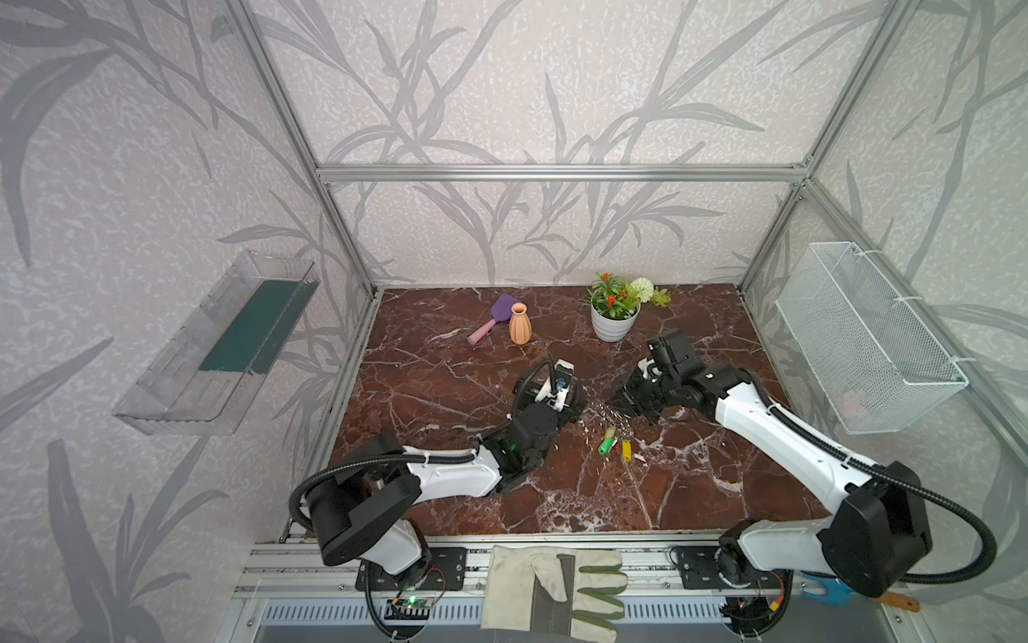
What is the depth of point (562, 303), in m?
1.197
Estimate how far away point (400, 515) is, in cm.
45.2
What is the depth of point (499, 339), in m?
1.110
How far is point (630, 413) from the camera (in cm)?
73.7
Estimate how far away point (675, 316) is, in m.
1.163
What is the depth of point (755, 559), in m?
0.620
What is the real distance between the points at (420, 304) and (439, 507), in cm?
59.8
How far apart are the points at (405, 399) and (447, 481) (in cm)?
52.0
